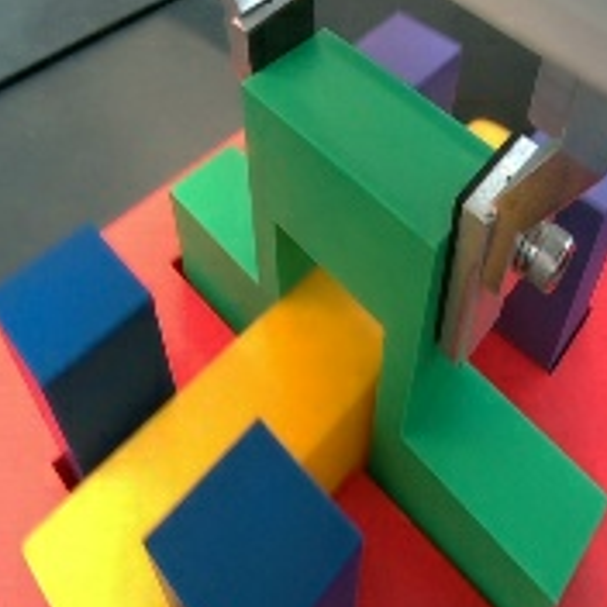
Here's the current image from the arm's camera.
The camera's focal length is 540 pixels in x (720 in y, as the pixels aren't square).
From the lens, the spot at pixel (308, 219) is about 14 centimetres away.
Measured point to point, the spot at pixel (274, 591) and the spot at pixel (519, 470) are 8 centimetres apart.
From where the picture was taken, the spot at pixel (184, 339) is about 20 centimetres away.
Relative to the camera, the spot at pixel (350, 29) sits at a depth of 38 centimetres.
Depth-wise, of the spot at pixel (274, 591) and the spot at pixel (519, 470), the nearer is the spot at pixel (274, 591).
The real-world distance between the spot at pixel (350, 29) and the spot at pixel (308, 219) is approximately 28 centimetres.
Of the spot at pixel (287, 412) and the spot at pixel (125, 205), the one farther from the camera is the spot at pixel (125, 205).
